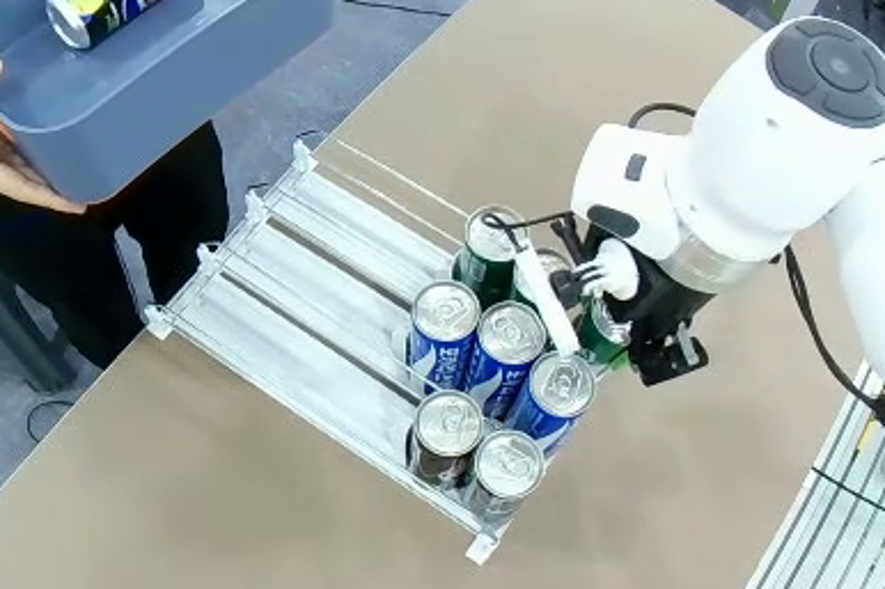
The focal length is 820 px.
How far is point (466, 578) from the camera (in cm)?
68.6
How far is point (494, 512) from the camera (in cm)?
65.7
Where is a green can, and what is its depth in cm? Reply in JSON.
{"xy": [484, 266], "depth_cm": 63.9}
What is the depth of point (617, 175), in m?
0.457
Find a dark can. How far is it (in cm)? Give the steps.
Location: (448, 427)
Endpoints: (414, 428), (475, 448)
Apparent size = sqrt((475 - 414)**2 + (448 - 428)**2) = 64 px
Actual size ~ 4.7 cm
Distance from the camera = focal length * actual size / apparent size = 820 * 4.7 / 64 = 60.2 cm
